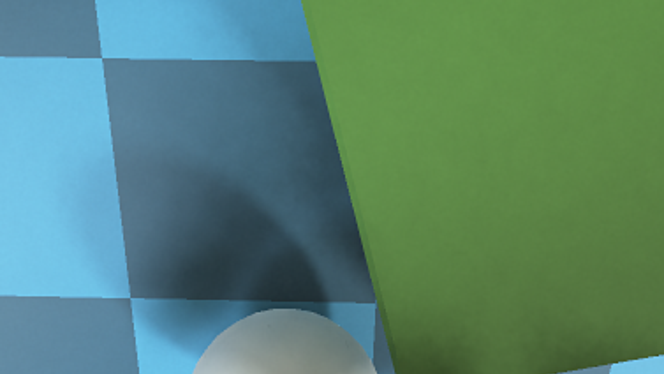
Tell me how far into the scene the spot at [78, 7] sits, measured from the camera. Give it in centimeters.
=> 12.8cm or so.
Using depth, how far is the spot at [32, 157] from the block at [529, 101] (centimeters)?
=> Close to 10.5cm.
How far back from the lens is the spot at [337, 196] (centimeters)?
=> I'd estimate 14.4cm.
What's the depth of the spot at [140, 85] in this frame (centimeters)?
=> 13.4cm.
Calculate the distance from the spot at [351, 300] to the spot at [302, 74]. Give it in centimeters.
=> The distance is about 5.2cm.
